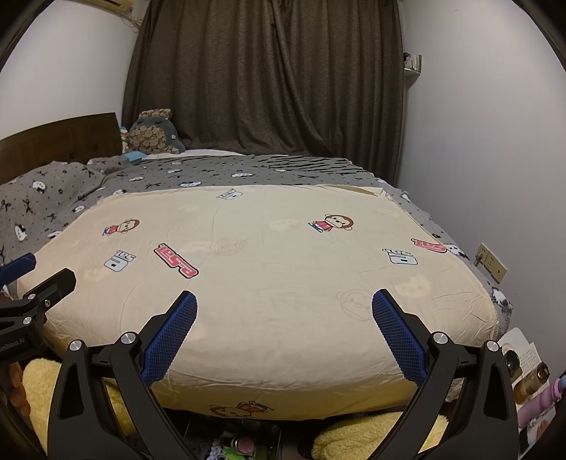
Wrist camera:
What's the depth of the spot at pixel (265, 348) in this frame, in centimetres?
Looks like 24.9 centimetres.
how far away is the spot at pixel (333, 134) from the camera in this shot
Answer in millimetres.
I'd say 1679 millimetres.
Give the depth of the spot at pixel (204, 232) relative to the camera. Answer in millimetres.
482 millimetres from the camera.
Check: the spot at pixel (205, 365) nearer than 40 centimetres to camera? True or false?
True
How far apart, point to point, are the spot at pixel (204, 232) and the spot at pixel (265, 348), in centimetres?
That's roughly 31.8 centimetres.
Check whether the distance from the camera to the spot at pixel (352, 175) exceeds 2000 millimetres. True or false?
False
